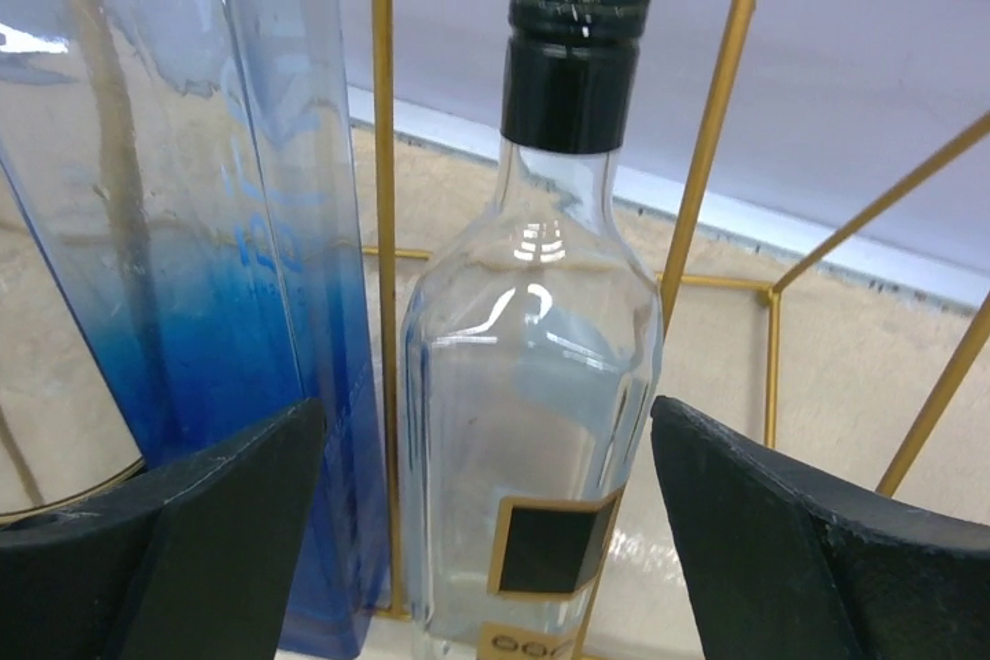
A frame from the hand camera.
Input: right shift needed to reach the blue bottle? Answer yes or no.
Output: no
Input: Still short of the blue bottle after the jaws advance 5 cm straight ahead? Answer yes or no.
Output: no
